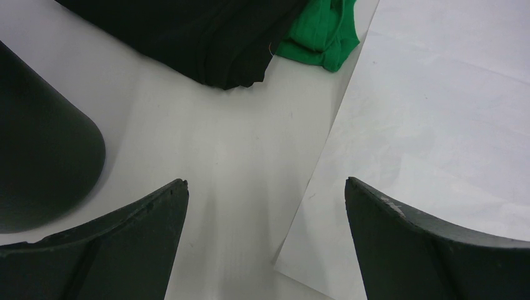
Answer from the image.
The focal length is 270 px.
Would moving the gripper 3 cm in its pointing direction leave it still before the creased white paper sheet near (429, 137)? yes
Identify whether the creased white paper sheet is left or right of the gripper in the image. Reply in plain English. The answer is right.
